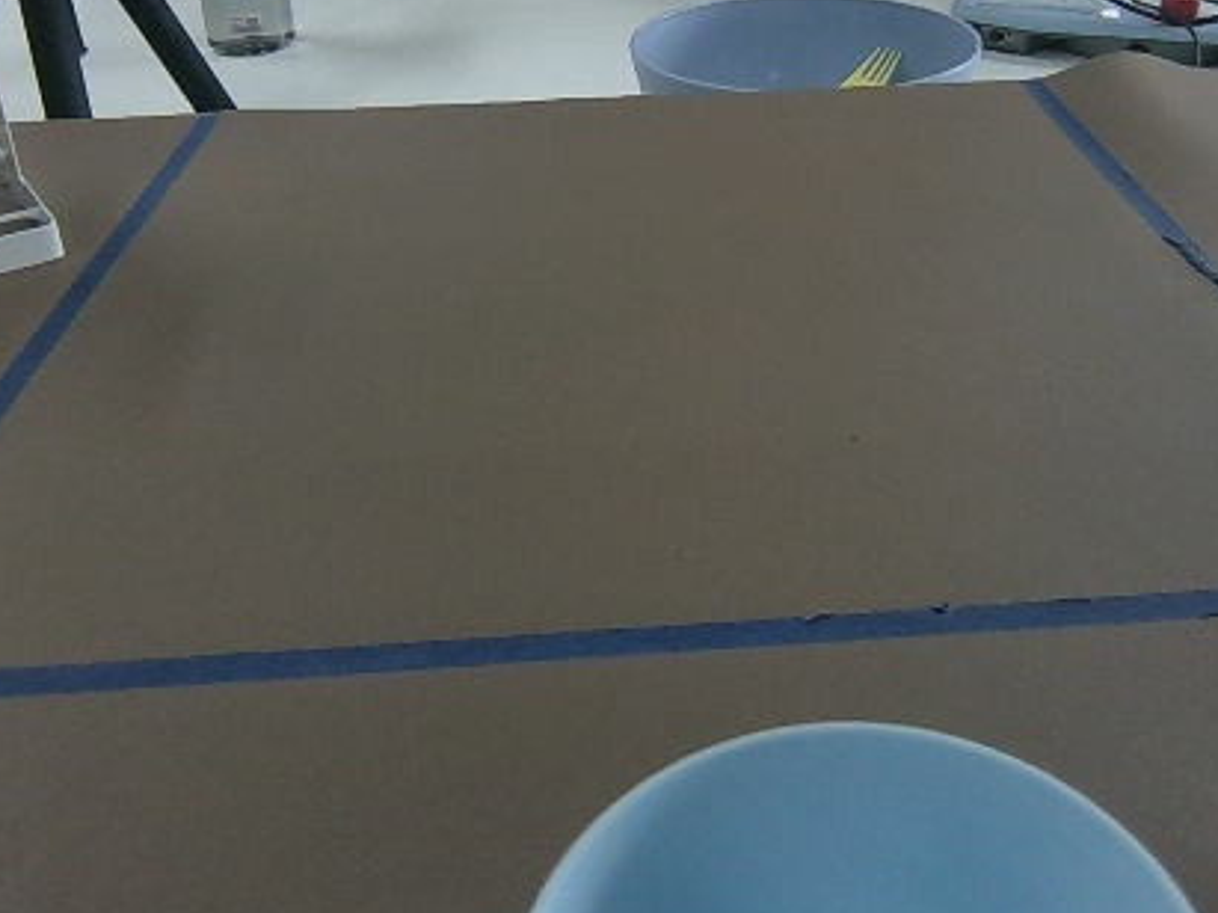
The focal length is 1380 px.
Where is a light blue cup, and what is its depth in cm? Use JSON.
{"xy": [866, 881], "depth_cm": 19.1}
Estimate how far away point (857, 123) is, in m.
0.634
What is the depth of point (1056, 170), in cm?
57.9
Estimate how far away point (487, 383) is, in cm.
43.4
